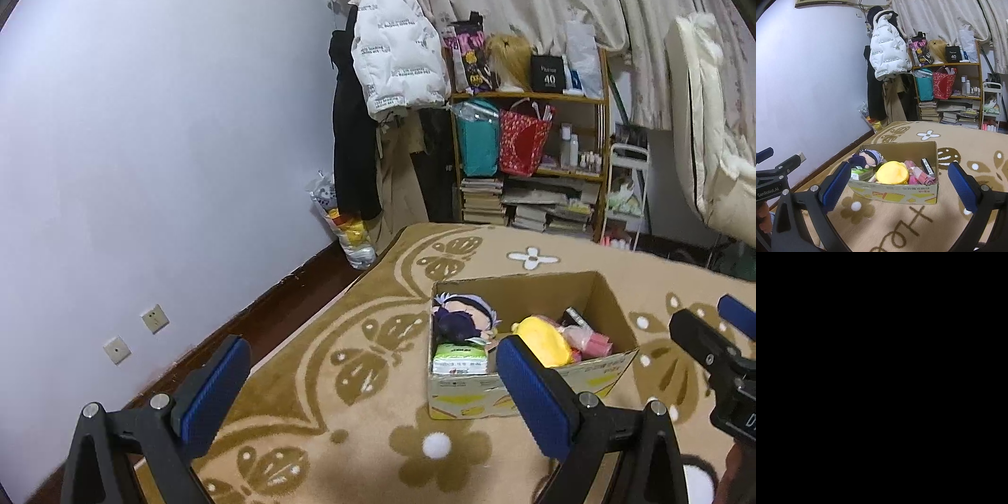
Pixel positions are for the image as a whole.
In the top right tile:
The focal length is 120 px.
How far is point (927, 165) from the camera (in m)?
0.33
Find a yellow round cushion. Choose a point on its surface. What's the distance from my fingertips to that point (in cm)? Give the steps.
Where the fingertips would meet: at (901, 161), depth ≈ 12.9 cm
Yellow round cushion: at (893, 172), depth ≈ 27.7 cm
Ahead = object depth - fingertip depth = 27.7 - 12.9 = 14.8 cm
Right of the fingertips ≈ -1.8 cm
Down from the fingertips ≈ 6.9 cm
Straight-line distance = sqrt(ahead^2 + right^2 + down^2) = sqrt(14.8^2 + (-1.8)^2 + 6.9^2) = 16.4 cm
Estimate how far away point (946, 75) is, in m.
0.91
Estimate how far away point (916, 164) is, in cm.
38.0
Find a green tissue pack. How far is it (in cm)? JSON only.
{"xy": [859, 173], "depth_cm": 26.8}
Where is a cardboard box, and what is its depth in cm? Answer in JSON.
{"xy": [896, 195], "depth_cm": 25.9}
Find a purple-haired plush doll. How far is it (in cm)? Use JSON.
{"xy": [867, 158], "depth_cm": 32.4}
